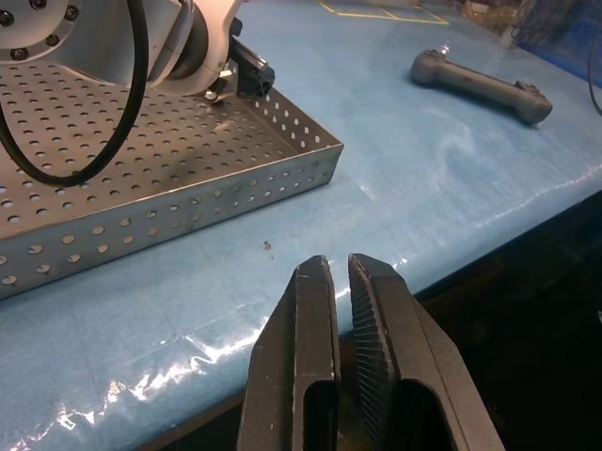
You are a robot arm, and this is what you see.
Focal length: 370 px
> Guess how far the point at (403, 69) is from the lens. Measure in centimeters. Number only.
61.2
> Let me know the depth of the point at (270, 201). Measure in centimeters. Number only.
29.3
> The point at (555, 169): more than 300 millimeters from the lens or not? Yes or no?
yes
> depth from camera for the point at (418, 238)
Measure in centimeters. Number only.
31.5
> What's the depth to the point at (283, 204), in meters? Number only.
0.304
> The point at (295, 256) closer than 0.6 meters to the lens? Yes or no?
yes
